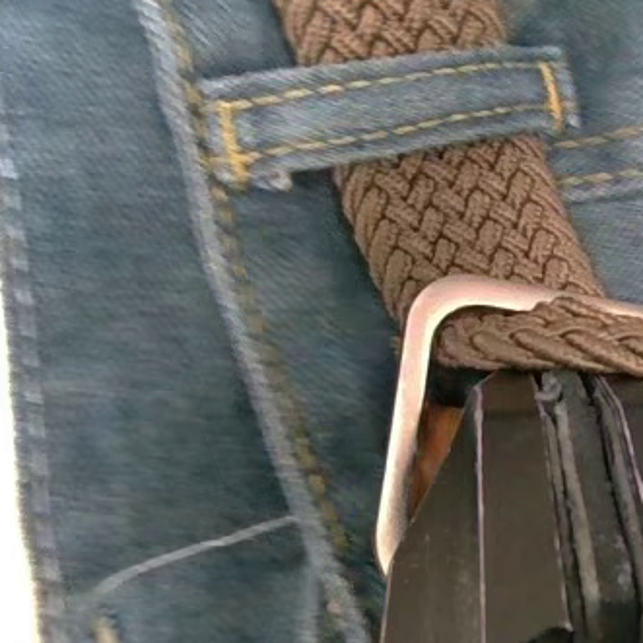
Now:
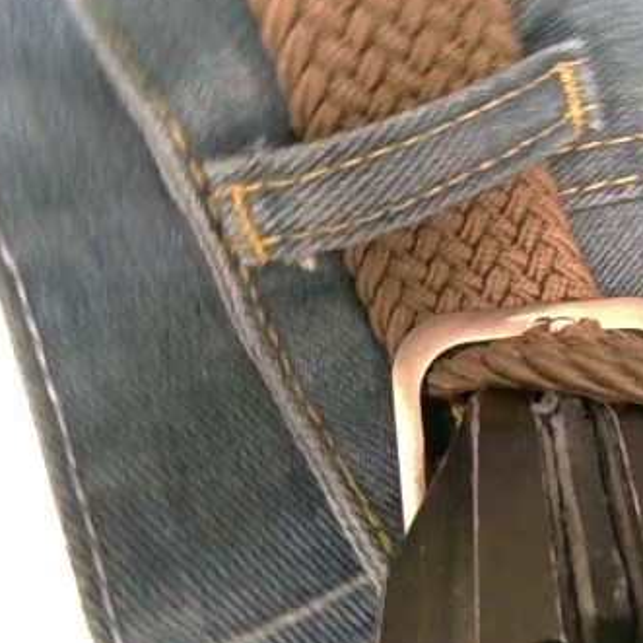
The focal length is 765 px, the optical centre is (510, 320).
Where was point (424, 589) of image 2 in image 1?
on the gripper
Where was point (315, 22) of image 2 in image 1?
moved
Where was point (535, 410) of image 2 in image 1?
on the gripper
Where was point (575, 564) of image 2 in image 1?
on the gripper
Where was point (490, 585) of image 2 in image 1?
on the gripper
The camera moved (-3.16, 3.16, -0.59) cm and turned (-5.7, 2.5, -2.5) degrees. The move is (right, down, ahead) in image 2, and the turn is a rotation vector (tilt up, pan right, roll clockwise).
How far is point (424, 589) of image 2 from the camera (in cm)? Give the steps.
In image 1: it moves with the camera, so can't triangulate
Depth by eye ≈ 6.0 cm
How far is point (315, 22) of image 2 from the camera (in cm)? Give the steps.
In image 1: it moved, so can't triangulate
Depth by eye ≈ 9.4 cm
